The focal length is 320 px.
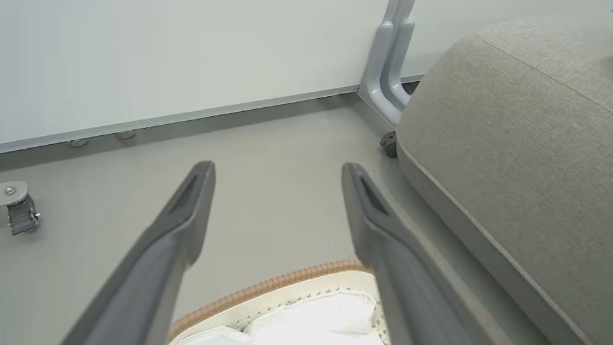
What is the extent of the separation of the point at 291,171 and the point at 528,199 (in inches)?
15.30

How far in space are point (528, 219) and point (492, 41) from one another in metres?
0.245

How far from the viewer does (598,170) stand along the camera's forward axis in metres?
0.361

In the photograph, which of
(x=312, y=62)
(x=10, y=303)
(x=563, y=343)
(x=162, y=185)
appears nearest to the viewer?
(x=10, y=303)

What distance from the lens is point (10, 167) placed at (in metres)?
0.534

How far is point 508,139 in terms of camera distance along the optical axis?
16.87 inches

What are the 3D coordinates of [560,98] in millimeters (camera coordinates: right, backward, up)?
(294, -390, 86)

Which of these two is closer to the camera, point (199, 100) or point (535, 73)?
point (535, 73)

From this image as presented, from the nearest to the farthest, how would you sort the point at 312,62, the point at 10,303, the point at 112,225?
the point at 10,303
the point at 112,225
the point at 312,62

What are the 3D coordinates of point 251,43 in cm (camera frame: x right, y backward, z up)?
(-10.2, -57.4, 24.2)

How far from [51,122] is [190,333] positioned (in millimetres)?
447

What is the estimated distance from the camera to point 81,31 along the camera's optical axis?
1.380ft

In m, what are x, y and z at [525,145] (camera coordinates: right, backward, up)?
(0.267, -0.413, 0.033)

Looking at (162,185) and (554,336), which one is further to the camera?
(162,185)

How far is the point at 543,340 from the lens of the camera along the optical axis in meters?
0.519

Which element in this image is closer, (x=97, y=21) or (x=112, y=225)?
(x=97, y=21)

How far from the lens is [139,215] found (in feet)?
1.726

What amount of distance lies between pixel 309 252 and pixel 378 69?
46.2 cm

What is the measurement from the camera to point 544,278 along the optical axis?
0.434m

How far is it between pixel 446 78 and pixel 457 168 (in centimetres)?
13.6

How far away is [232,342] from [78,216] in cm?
36.1

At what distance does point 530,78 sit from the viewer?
0.412m

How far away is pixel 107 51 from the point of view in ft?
1.505
